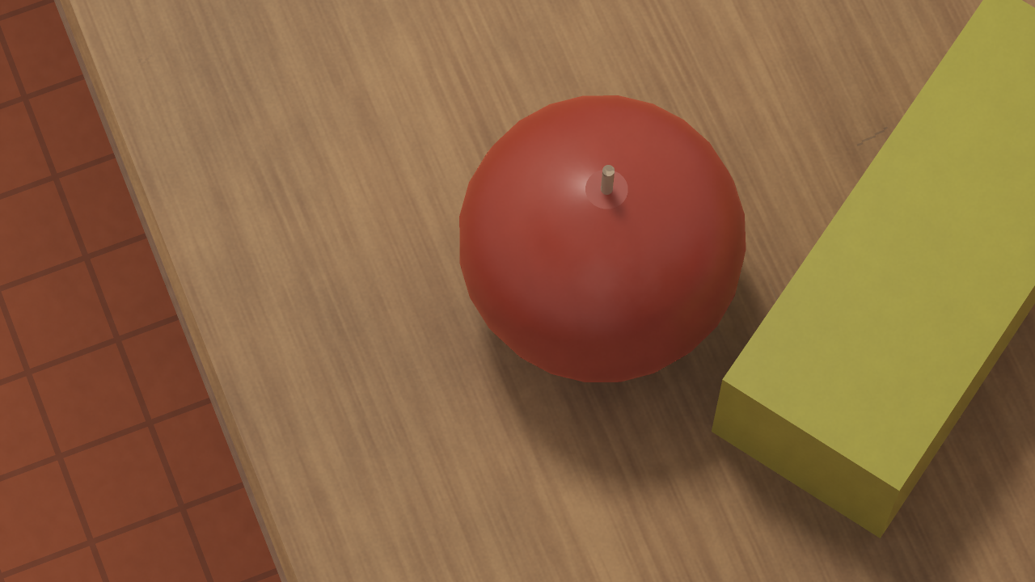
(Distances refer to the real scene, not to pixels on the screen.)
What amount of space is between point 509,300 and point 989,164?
0.109 meters

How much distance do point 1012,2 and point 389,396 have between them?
0.530ft

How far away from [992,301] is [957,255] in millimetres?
13

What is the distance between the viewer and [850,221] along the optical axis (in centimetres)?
72.4

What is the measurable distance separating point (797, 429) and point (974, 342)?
0.042 metres

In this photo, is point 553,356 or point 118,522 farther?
point 118,522

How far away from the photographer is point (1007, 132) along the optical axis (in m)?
0.732

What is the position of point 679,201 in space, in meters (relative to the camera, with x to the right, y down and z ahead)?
(0.034, -0.019, 0.705)

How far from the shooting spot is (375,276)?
2.481 feet

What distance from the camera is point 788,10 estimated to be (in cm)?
78.0

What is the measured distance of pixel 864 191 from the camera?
0.727 meters

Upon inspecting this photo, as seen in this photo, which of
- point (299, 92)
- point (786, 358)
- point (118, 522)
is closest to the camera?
point (786, 358)

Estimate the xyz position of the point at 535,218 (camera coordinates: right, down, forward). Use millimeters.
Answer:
(4, -15, 704)

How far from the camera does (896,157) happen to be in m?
0.729

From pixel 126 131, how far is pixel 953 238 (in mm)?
188

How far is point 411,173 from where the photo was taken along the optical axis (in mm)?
765

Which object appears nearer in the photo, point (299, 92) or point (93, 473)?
point (299, 92)

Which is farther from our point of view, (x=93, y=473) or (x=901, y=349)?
(x=93, y=473)

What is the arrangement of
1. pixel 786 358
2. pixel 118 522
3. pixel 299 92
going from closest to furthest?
pixel 786 358 → pixel 299 92 → pixel 118 522

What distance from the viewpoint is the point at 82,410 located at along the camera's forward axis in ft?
5.180

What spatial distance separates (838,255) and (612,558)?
8.2cm

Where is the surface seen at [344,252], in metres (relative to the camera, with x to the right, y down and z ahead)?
(-0.039, -0.009, 0.758)

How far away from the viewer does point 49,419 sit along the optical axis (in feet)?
5.174
